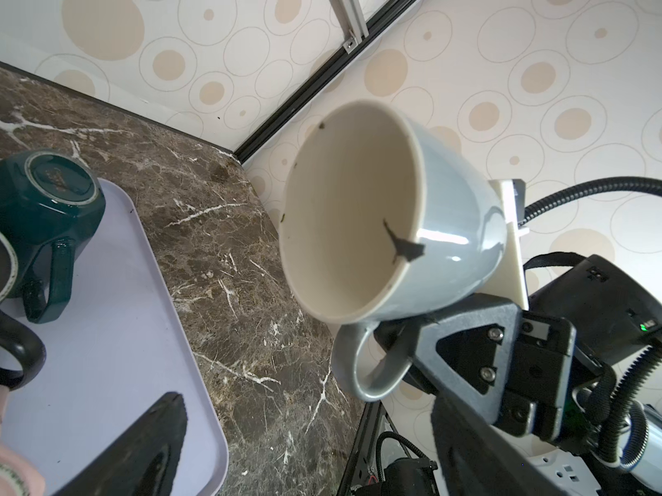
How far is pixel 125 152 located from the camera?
1.380 feet

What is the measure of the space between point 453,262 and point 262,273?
518 mm

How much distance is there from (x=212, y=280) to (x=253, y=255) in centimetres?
14.9

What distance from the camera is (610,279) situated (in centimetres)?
21.0

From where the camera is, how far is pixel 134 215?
1.185 feet

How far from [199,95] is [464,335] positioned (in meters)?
0.650

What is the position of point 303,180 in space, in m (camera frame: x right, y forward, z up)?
(-0.014, 0.132, 0.030)

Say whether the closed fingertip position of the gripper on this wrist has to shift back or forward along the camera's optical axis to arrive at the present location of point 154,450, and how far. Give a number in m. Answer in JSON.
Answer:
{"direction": "back", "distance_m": 0.022}

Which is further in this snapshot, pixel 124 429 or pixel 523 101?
pixel 523 101

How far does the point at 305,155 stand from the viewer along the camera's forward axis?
128mm

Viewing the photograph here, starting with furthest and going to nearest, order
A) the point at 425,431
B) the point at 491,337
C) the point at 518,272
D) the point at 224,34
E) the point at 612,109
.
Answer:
the point at 425,431 > the point at 612,109 > the point at 224,34 > the point at 518,272 > the point at 491,337

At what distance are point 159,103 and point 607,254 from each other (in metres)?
0.943

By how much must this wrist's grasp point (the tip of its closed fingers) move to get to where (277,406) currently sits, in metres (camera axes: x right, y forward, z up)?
(-0.077, 0.341, -0.184)

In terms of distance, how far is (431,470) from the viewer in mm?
421

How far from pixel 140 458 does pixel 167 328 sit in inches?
12.46

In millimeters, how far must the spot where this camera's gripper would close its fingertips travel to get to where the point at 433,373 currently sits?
76

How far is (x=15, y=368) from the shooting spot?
20.3 centimetres

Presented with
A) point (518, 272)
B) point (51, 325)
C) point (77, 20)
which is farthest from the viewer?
point (77, 20)

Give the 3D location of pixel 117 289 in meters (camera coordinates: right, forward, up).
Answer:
(-0.250, 0.303, -0.046)

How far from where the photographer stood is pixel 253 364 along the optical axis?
0.433 meters

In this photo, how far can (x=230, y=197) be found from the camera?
62.5cm

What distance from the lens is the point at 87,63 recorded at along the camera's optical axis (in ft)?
1.326

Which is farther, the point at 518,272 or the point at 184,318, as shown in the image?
the point at 184,318

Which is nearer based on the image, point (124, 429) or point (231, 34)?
point (124, 429)

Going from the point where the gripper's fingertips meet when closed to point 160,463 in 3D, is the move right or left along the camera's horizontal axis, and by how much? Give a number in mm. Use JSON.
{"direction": "left", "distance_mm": 41}

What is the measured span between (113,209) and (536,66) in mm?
823

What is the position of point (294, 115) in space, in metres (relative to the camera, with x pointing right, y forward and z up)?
(-0.106, 0.772, 0.345)
